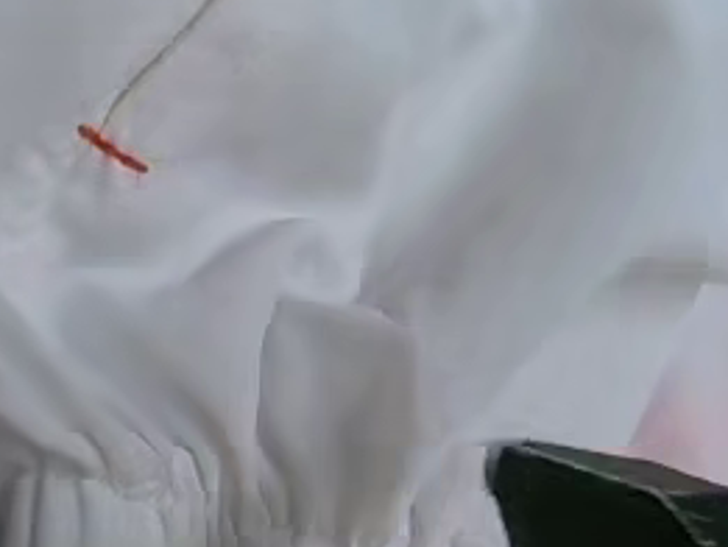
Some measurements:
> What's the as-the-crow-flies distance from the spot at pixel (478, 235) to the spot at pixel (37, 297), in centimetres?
Approx. 5.6 centimetres.
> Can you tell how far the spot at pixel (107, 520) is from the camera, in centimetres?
Approx. 9.1 centimetres.
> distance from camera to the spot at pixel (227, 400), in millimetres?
Approx. 100 millimetres.
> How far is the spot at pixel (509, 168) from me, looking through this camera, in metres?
Approx. 0.132 metres.
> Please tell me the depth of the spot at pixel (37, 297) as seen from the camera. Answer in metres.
Approx. 0.089 metres.
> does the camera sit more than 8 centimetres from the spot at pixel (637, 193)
Yes.
